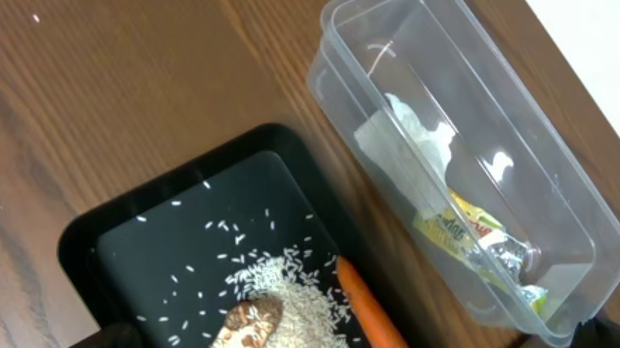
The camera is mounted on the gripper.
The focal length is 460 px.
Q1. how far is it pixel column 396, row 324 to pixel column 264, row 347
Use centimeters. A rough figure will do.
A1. 12 centimeters.

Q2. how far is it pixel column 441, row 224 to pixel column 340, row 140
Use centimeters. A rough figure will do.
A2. 13 centimeters.

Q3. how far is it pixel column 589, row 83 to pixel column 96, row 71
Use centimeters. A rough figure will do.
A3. 55 centimeters.

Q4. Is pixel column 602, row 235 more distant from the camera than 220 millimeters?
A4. Yes.

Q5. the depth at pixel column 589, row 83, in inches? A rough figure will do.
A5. 21 inches.

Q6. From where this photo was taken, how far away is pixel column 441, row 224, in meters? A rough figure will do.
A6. 0.36 meters.

